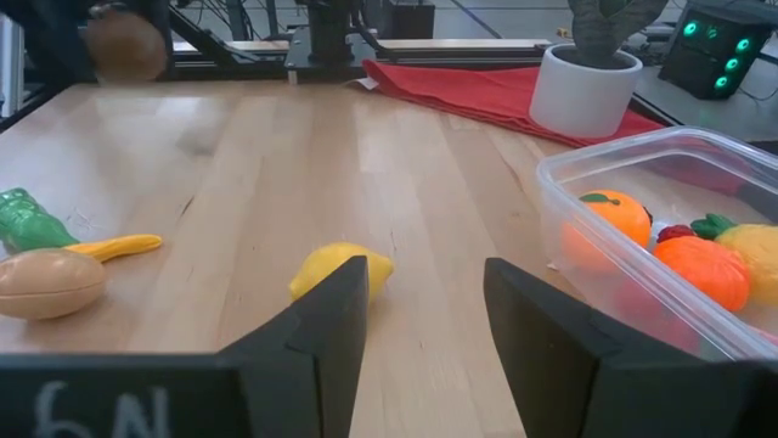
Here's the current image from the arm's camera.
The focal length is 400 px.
Query: Can you work out the 3D position of the yellow lemon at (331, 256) relative to the camera? Please use x right, y down, z forward and give the numbers in cm.
Result: (-3.3, 2.3, 23.0)
Query: Hey, could you tell me where the tan potato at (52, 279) sits relative to the gripper camera? Give me x, y, z in cm, with the axes defined as x right, y down, z forward.
Result: (-18.8, 3.6, 21.9)
Query: Starting at the gripper's fingertips, how far do you go along each camera axis (x right, y down, z forward) to get to the tupperware? Answer in cm as x, y, z.
Result: (23.5, -5.1, 20.3)
